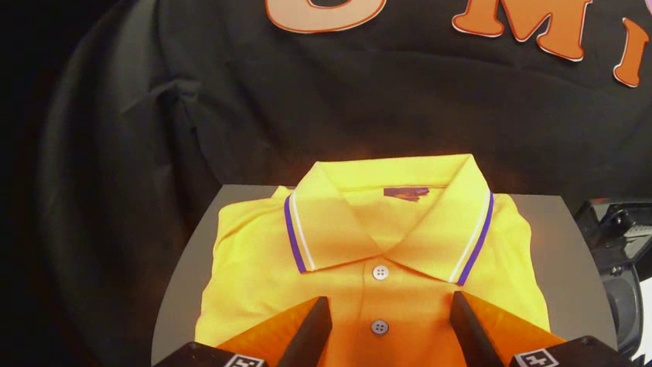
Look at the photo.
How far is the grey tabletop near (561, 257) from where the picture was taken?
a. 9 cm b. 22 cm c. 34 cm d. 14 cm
d
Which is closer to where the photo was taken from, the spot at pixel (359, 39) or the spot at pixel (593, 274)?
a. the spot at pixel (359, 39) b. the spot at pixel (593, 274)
b
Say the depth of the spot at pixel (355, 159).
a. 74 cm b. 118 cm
a
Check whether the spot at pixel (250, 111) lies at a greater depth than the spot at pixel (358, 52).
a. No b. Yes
b
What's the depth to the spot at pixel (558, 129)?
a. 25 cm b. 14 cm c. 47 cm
c
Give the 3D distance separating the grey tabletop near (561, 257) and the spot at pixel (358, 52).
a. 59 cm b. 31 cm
a
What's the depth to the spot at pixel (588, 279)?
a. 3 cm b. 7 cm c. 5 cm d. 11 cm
d
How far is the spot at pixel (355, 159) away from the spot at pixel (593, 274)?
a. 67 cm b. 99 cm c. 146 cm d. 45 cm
a
